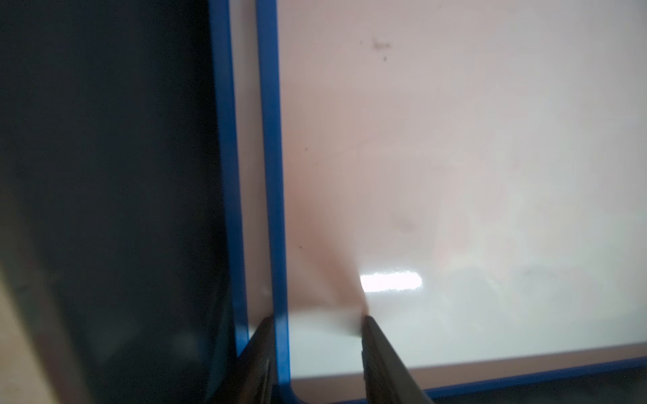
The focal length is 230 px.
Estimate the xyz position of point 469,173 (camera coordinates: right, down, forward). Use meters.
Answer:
(0.056, -0.008, 0.084)

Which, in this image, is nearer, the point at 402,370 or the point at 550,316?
the point at 402,370

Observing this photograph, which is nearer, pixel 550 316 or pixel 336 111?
pixel 336 111

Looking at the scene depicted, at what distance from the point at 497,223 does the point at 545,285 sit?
4.4 centimetres

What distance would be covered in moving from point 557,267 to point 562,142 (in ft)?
0.176

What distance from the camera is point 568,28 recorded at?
0.246 feet

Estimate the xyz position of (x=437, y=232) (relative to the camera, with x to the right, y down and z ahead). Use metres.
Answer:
(0.047, 0.013, 0.091)

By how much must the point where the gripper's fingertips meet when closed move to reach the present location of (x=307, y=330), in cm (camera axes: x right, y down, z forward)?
(-0.6, 0.4, 0.4)

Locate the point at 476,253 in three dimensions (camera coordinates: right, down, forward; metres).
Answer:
(0.066, 0.022, 0.095)

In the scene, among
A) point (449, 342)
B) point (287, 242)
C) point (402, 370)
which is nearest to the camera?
point (402, 370)

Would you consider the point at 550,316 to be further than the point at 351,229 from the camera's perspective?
Yes

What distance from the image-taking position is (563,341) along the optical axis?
116mm

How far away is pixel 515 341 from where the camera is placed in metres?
0.112

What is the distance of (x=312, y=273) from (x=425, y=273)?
0.049 meters

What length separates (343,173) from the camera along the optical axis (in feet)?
0.266

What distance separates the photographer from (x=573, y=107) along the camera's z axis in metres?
0.082

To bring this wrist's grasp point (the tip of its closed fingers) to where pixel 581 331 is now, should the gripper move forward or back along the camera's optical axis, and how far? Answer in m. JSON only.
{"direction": "forward", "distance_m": 0.020}

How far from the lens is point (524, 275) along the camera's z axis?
10.0 cm

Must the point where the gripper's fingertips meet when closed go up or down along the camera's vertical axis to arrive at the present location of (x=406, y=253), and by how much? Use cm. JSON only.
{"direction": "up", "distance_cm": 2.9}

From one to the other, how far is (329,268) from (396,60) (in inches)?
2.94

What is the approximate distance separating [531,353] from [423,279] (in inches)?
3.04

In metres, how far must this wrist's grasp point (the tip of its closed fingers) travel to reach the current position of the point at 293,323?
0.012

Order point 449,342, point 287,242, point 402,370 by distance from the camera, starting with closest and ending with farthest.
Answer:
1. point 402,370
2. point 287,242
3. point 449,342

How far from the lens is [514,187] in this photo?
87mm

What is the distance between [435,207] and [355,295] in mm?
48

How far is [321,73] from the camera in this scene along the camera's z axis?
7.1 centimetres

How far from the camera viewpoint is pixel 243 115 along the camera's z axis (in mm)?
74
